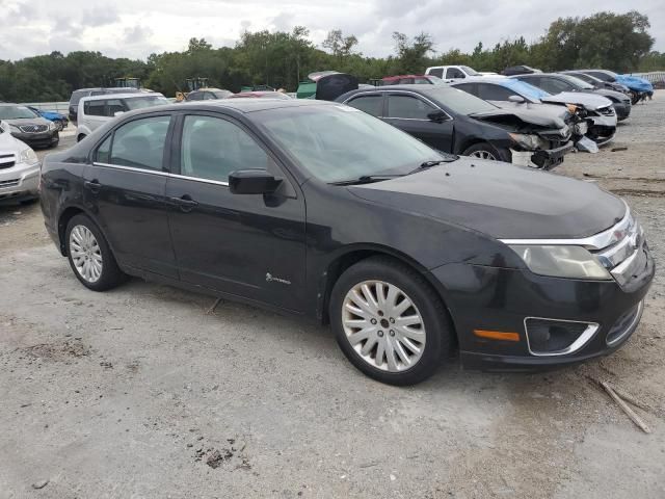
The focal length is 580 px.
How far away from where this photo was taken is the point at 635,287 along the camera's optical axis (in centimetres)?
294

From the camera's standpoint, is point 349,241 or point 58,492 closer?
point 58,492

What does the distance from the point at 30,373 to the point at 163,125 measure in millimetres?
1933

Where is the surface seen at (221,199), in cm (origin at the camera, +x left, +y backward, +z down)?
(72, -377, -33)

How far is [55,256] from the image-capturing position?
6.22m

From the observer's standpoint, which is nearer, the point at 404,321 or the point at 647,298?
the point at 404,321

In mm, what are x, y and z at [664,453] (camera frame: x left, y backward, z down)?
(-1504, -2611, 925)

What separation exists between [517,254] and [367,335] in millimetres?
976

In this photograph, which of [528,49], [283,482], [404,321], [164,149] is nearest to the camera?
[283,482]

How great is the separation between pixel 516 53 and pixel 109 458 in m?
59.0

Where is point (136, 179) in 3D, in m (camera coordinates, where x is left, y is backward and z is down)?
(1.47, -4.33, -0.53)

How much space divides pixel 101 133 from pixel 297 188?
7.50ft

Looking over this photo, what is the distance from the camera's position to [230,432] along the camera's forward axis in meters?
2.93

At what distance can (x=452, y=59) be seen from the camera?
197 feet

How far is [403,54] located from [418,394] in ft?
145

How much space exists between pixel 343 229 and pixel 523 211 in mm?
962

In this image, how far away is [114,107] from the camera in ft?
46.2

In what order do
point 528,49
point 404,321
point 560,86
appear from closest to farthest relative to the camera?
1. point 404,321
2. point 560,86
3. point 528,49

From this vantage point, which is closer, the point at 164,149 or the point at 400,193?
the point at 400,193

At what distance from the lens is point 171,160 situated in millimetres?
4133

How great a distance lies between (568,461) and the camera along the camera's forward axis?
261 cm

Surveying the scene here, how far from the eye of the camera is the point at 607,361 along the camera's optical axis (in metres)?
3.42

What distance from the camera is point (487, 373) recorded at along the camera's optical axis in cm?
329
